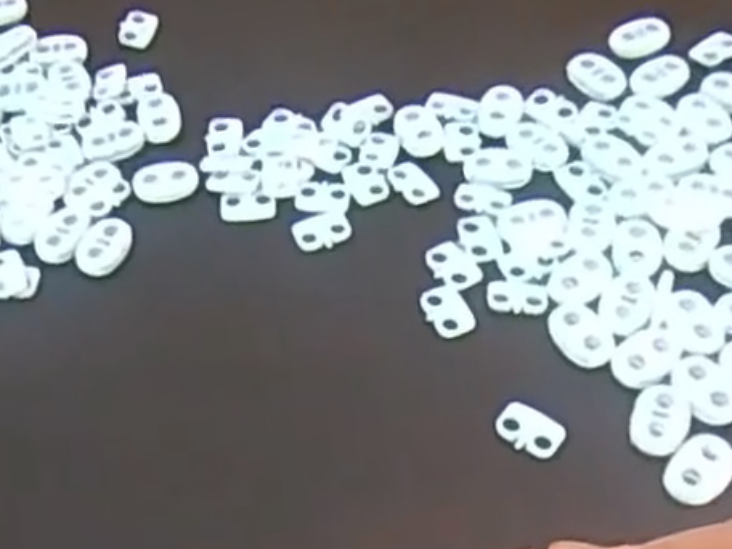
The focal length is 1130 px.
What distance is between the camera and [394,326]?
35.5cm

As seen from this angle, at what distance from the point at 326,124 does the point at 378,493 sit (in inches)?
5.76

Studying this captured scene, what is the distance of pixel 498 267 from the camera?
0.366m

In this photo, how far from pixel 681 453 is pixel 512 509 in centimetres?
5.0

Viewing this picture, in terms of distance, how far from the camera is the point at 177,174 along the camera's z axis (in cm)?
38.9

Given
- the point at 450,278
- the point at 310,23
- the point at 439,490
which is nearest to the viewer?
the point at 439,490

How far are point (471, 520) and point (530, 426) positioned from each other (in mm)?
34

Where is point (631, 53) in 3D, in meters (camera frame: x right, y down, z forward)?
(0.097, -0.081, 0.428)

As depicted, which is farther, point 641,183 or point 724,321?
point 641,183

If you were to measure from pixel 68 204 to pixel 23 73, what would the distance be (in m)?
0.074

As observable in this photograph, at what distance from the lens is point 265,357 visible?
0.348 m

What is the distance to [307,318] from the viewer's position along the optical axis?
357 mm

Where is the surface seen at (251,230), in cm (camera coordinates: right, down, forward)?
(-3.9, -1.5, 37.9)

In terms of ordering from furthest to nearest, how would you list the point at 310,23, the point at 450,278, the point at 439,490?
the point at 310,23 → the point at 450,278 → the point at 439,490

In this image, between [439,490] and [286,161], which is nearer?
[439,490]

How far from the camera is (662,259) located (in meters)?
0.365

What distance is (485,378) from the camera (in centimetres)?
34.2

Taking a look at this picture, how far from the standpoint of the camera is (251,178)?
39.1 cm

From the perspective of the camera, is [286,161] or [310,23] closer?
[286,161]

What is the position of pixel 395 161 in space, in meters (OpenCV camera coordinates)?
(0.010, -0.039, 0.397)

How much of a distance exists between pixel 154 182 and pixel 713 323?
18.6 cm

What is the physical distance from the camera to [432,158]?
1.308ft

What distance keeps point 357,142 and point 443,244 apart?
55 millimetres
